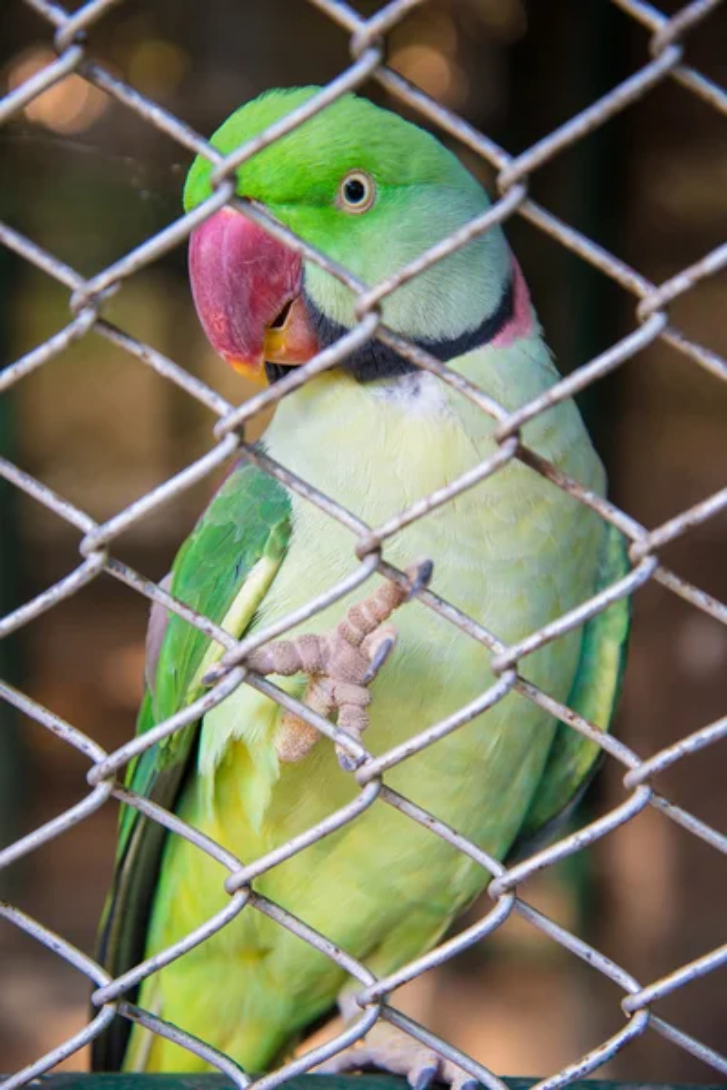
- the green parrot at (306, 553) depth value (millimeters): 343
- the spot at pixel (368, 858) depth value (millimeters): 365
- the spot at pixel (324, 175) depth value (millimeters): 331
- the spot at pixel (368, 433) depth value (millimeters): 341
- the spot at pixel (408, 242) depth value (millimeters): 342
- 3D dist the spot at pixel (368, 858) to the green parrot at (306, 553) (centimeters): 6.6
